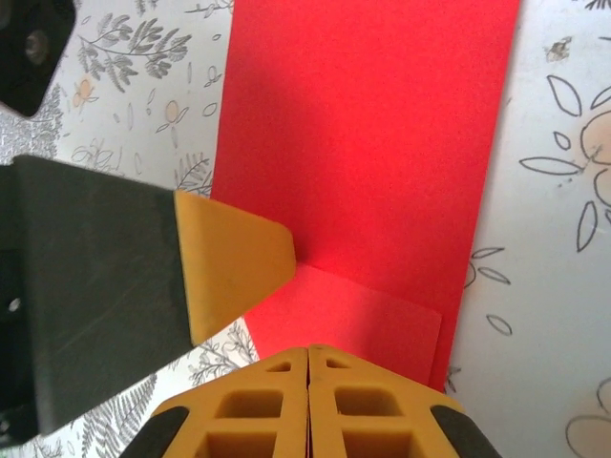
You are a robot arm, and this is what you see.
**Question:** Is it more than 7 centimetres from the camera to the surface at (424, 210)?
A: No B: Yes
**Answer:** B

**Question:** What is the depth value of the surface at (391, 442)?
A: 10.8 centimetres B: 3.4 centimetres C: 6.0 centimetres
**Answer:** C

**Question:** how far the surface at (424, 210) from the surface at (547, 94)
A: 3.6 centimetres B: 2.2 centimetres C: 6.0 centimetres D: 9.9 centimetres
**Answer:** A

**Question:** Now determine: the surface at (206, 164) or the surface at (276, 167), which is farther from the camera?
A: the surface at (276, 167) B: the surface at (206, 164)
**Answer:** B

